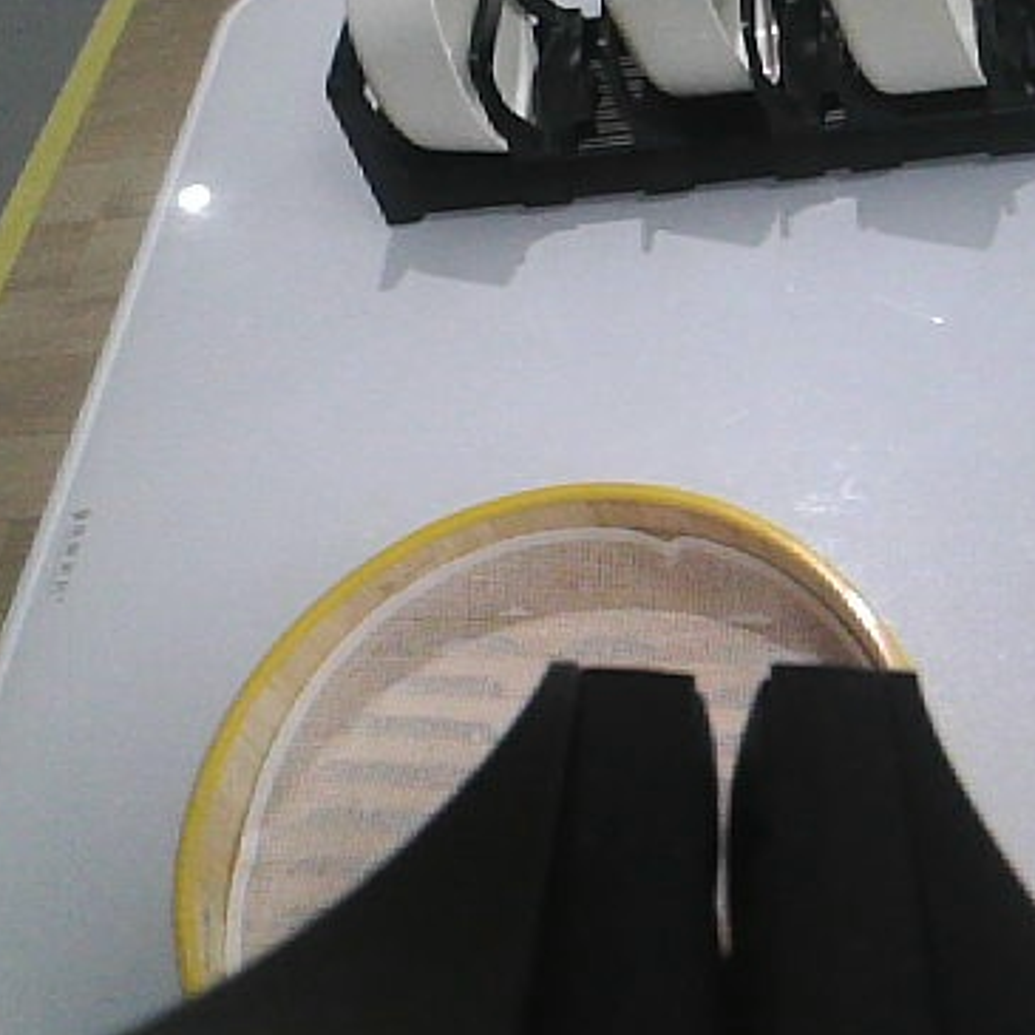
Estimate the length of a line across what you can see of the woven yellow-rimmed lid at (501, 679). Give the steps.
Physical size ≈ 19.8 cm
Edge pixels: (191, 808), (810, 552)
Size in the image = √((810 - 191)² + (808 - 552)²) = 670 px
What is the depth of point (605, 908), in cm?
8.4
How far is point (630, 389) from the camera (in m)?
0.57
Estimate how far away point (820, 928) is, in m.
0.08
